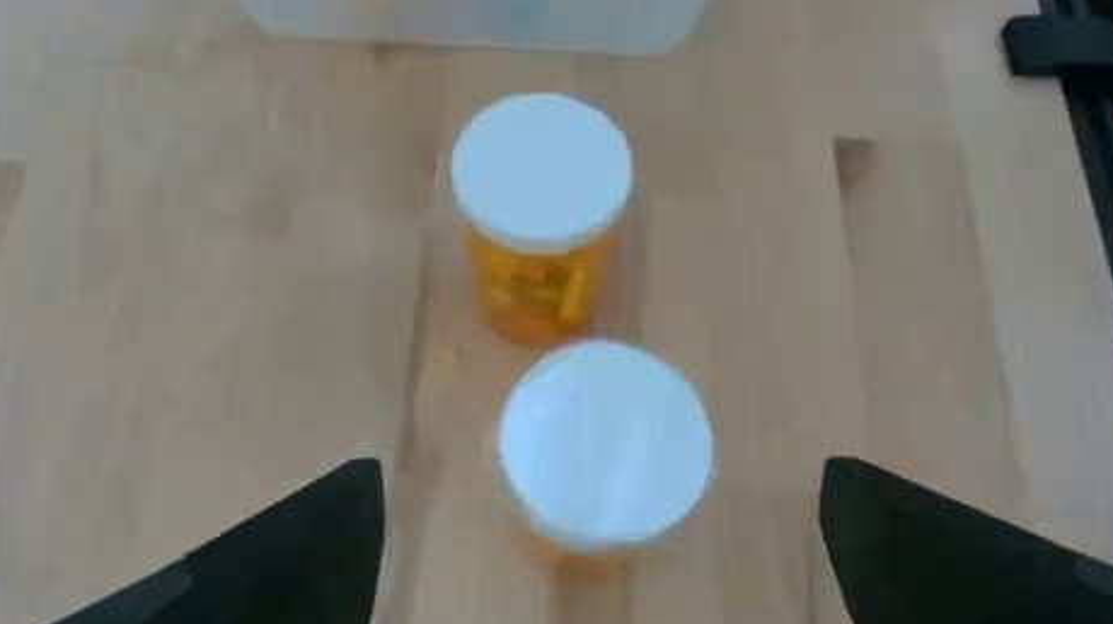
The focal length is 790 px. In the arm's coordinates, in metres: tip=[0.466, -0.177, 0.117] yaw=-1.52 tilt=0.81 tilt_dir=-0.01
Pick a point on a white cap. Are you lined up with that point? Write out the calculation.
White cap: at (543, 158)
Where the gripper would land if it went straight down: (549, 618)
Gap right in the picture ≈ -0.005 m
Gap up in the picture ≈ 0.098 m
Picture right, in the arm's axes = (cos(yaw), sin(yaw)) = (cos(-1.52), sin(-1.52)) = (0.051, -0.999)
Picture up, in the arm's axes = (-sin(yaw), cos(yaw)) = (0.999, 0.051)
Move = gap right × picture right + gap up × picture up = -0.005 × (0.051, -0.999) + 0.098 × (0.999, 0.051) = (0.098, 0.010) m
New position = tip + move = (0.466, -0.177) + (0.098, 0.010) = (0.564, -0.167) m
Distance to move = √(0.098² + 0.010²) = 0.099 m
Lined up (within 0.02 m)? 0.099 ≥ 0.02, so no
